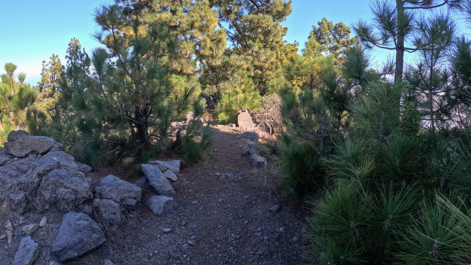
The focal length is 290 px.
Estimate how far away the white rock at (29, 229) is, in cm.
288.5
